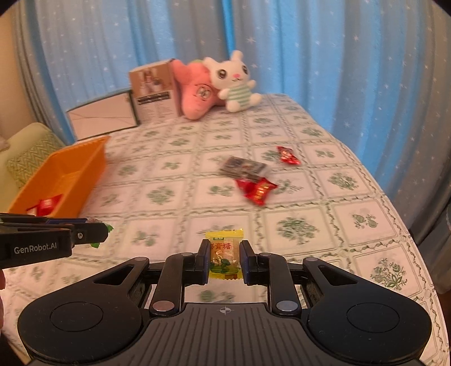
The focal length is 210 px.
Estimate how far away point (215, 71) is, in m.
0.52
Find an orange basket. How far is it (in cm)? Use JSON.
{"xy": [71, 172], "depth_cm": 44.9}
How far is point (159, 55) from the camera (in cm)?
74.0
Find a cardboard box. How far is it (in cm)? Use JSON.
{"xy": [154, 85], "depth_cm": 55.0}
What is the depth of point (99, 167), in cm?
40.1
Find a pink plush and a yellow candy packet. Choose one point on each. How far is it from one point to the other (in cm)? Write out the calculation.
Pink plush: pixel (199, 95), depth ≈ 56.8 cm
Yellow candy packet: pixel (224, 261), depth ≈ 12.8 cm
Gap across the image ≈ 34.0 cm
Depth gap = 56.8 − 12.8 = 44.0 cm
Straight-line distance = √(gap across the image² + depth gap²) = √(34.0² + 44.0²) = 55.6 cm
